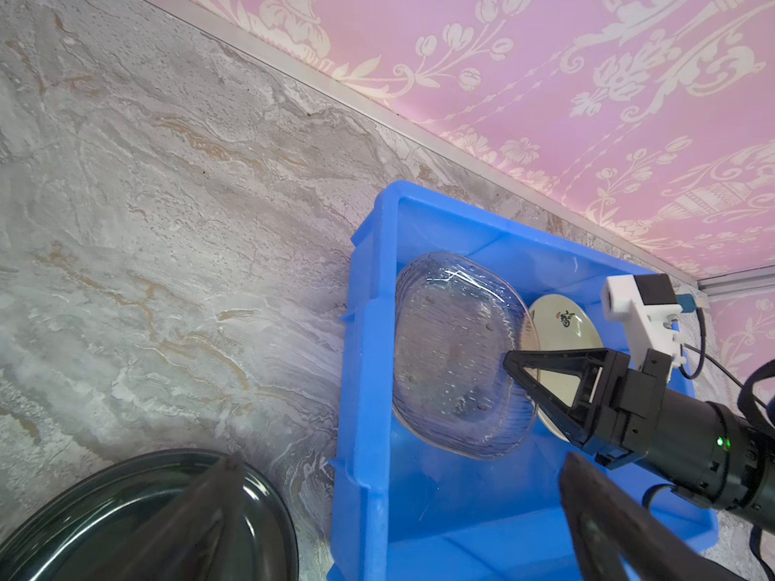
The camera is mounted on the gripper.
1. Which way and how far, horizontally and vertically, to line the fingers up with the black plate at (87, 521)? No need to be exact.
left: 16 cm and down: 9 cm
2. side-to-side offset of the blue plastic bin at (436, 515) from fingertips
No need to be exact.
right: 3 cm
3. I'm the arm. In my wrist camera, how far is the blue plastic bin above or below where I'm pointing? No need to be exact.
down: 19 cm
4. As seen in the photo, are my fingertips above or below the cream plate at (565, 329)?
below
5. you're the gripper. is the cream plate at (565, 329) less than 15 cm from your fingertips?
no
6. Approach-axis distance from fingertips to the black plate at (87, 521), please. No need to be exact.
approximately 4 cm
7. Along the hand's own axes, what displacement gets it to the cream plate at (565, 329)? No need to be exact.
right: 20 cm, down: 14 cm and forward: 27 cm
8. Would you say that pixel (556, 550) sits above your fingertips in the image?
no
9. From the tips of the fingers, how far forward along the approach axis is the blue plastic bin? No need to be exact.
approximately 10 cm
